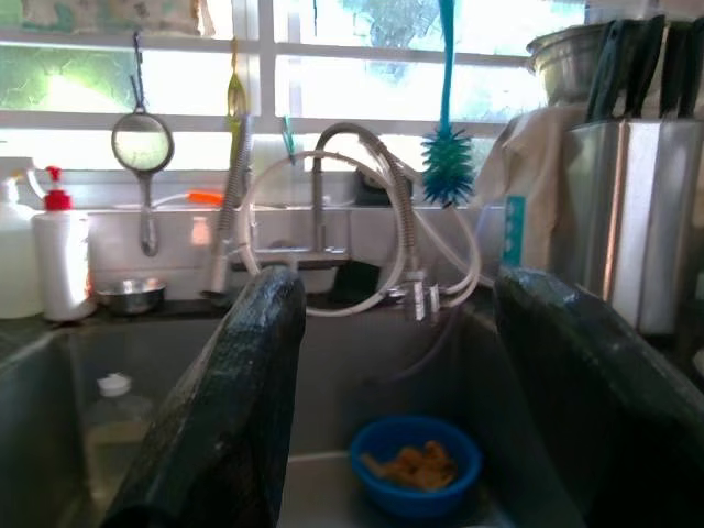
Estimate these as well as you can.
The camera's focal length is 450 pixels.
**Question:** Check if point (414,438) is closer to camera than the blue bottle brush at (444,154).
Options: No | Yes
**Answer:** No

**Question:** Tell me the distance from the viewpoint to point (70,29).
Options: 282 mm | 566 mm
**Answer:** 566 mm

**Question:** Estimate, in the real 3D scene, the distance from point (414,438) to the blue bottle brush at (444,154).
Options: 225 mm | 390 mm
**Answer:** 390 mm

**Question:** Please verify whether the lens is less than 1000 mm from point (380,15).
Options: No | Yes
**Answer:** Yes

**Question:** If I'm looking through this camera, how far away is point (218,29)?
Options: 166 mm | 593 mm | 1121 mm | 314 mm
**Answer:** 593 mm

